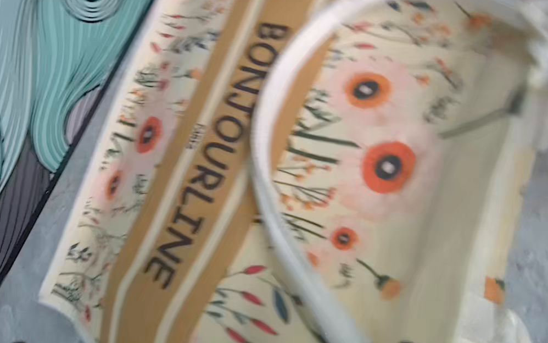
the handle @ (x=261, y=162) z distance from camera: 24.9 centimetres
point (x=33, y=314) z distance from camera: 48.0 centimetres
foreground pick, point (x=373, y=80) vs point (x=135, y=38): point (x=373, y=80)
